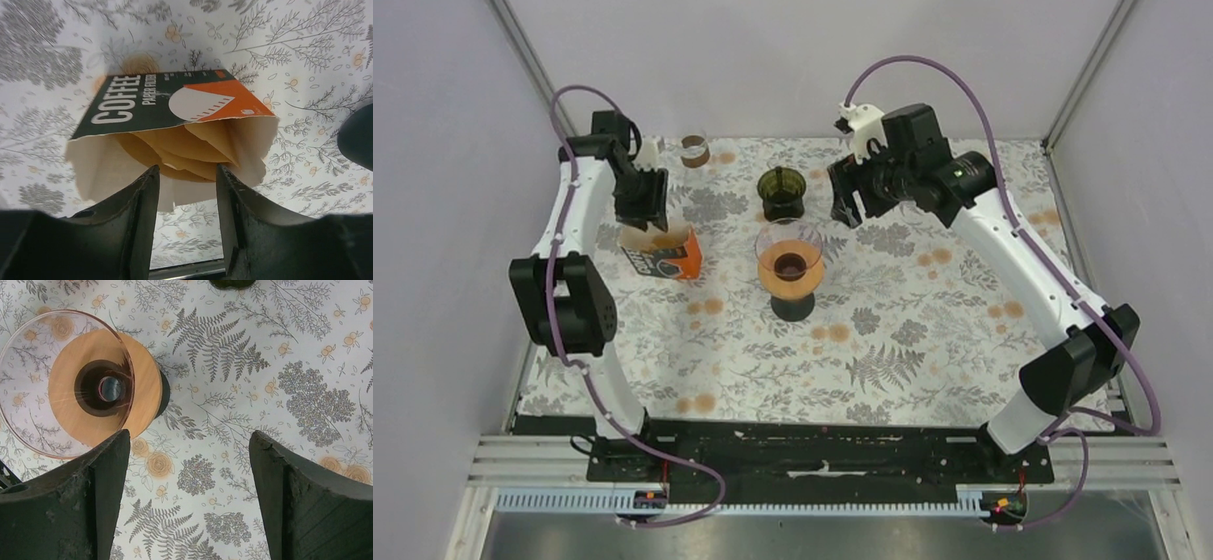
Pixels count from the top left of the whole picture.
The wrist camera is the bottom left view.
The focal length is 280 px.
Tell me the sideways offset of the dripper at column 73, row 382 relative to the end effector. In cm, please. 11.6 centimeters to the left
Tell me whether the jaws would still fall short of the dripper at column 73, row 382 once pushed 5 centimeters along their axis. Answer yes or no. yes
